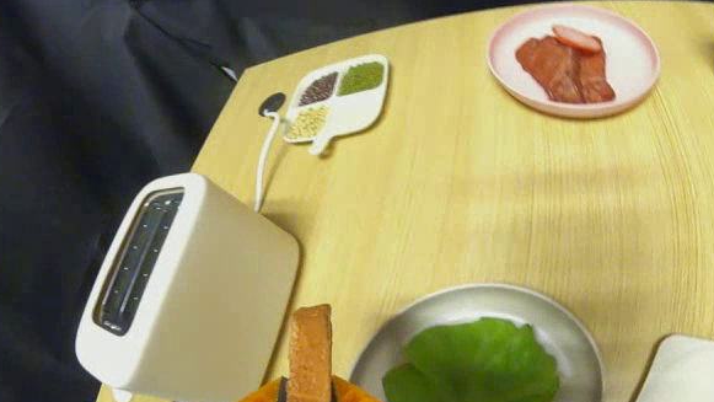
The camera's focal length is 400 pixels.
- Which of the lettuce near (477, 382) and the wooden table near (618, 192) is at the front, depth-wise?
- The lettuce, it seems.
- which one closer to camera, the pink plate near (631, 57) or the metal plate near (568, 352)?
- The metal plate is nearer the lens.
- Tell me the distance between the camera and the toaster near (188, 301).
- It's 287 millimetres away.
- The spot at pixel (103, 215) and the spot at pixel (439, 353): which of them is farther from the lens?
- The farther one is the spot at pixel (103, 215).
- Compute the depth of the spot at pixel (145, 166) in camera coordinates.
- It's about 997 millimetres away.
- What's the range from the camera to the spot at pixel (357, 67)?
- The depth is 570 millimetres.
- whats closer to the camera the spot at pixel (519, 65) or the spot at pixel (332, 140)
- The closer one is the spot at pixel (519, 65).
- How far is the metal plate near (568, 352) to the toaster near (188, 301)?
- It's about 292 millimetres.
